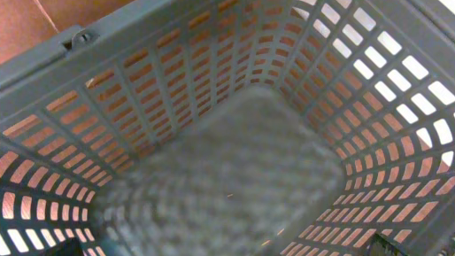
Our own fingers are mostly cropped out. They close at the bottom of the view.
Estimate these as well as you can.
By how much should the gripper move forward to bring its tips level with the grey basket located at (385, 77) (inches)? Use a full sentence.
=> For the fingertips to be even with the grey basket located at (385, 77), the arm must advance 9.5 in.
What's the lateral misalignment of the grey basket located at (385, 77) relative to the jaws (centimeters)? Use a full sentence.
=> Relative to the jaws, the side-to-side position of the grey basket located at (385, 77) is 16.9 cm right.
